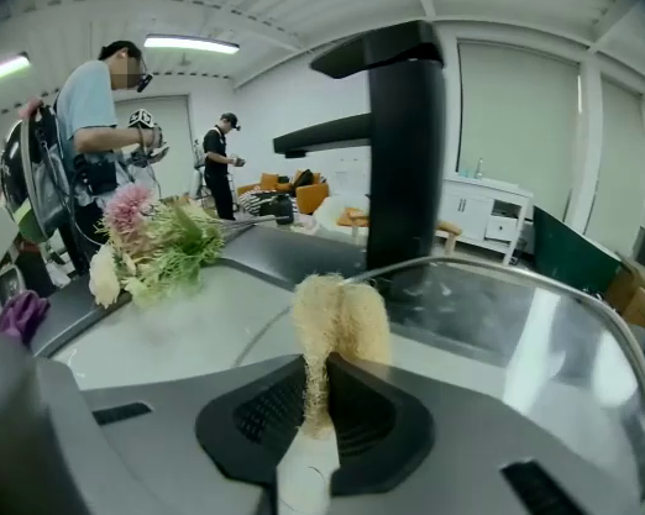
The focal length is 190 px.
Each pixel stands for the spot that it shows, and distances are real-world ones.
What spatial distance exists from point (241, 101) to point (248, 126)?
0.623m

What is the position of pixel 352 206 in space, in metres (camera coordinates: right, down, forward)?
(0.379, -0.639, 2.298)

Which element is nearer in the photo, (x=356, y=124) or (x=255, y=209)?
(x=356, y=124)

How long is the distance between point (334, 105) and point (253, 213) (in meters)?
2.258

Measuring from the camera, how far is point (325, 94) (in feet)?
7.420

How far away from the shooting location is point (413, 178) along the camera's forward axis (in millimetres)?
104

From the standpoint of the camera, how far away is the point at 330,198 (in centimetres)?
229.8

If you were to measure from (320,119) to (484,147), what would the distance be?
7.371 ft

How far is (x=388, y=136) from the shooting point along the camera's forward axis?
0.336 ft

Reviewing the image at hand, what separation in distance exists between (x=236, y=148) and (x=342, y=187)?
2.814 m

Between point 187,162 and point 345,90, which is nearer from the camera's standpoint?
point 345,90

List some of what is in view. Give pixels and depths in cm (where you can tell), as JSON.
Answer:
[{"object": "black faucet", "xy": [404, 136], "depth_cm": 9.7}, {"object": "scrubber", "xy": [340, 316]}, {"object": "lid", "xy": [522, 335]}]

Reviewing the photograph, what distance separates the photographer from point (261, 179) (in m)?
3.555

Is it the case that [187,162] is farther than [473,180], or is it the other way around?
[187,162]

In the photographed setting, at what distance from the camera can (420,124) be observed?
90mm

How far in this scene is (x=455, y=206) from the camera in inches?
62.46

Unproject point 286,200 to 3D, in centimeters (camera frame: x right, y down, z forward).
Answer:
(-24.7, -38.7, 123.3)

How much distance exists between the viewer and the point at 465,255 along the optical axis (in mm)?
1694
